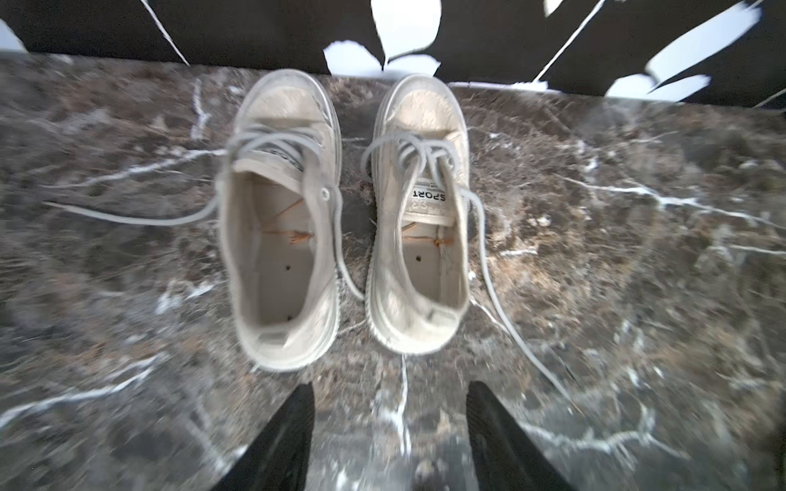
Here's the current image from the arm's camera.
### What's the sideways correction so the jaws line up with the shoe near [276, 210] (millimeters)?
97 mm to the left

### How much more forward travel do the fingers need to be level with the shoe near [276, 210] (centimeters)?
~16.7 cm

